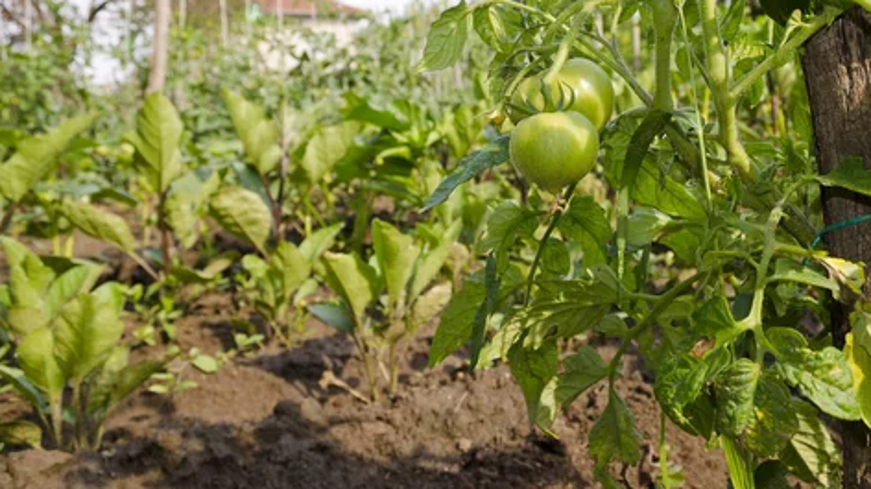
(1) Determine the length of the green tomato at pixel <567, 93>.
Solution: It comes to about 7.2 cm.
(2) Say which is more distant from the camera: the unripe tomato cluster at pixel <560, 124> or the leafy green plant at pixel <386, 296>.
Solution: My answer is the leafy green plant.
(3) Not the length, the width: how wide is the unripe tomato cluster at pixel <560, 124>?
Solution: About 6.2 cm across.
(4) Let me know the length of the unripe tomato cluster at pixel <560, 124>.
Solution: My estimate is 9.0 cm.
